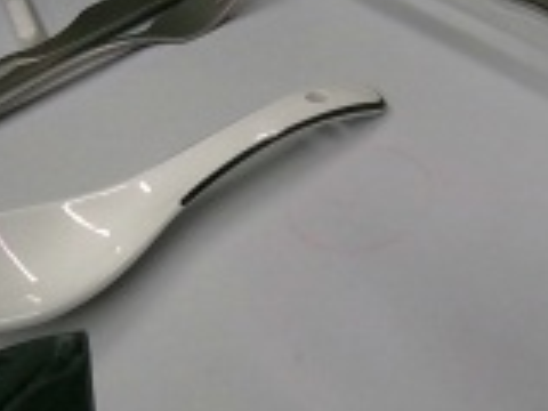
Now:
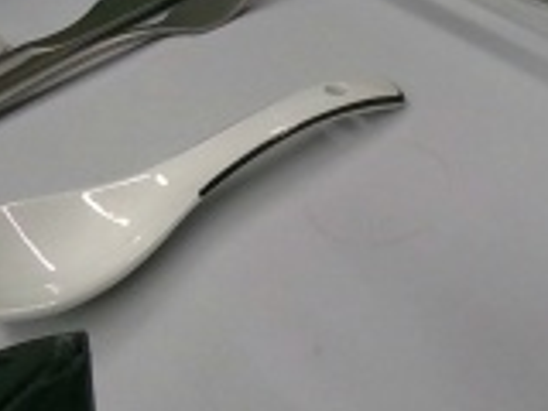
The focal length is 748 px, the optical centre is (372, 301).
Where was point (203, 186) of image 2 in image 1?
[184, 195]
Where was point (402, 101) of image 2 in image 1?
[383, 107]
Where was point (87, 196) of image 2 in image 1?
[67, 207]
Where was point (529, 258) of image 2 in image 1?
[509, 262]
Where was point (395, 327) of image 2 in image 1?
[376, 333]
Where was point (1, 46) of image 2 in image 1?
out of view
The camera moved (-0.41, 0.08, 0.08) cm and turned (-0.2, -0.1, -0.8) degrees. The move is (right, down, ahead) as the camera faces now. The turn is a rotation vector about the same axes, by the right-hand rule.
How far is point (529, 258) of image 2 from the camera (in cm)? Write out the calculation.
Same point in image 1: (509, 262)
Lens distortion: small
With the camera's turn undone = (509, 262) rotated by (0.2, 0.1, 0.8) degrees = (511, 261)
Shift in x = 511 − 529 = -18 px
Pixels from centre = 511 − 372 = 139 px
Depth = (focal length × move right − pixels from centre × move ahead) / shift = (748 × (-0.41) − 139 × 0.08) / (-18) = (-306.68 − 11.12) / (-18) = -317.8 / (-18) = 17.7 cm
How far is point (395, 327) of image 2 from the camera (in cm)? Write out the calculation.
Same point in image 1: (376, 333)
Lens distortion: small
With the camera's turn undone = (376, 333) rotated by (0.2, 0.1, 0.8) degrees = (377, 330)
Shift in x = 377 − 395 = -18 px
Pixels from centre = 377 − 372 = 5 px
Depth = (focal length × move right − pixels from centre × move ahead) / shift = (748 × (-0.41) − 5 × 0.08) / (-18) = (-306.68 − 0.4) / (-18) = -307.08 / (-18) = 17.1 cm
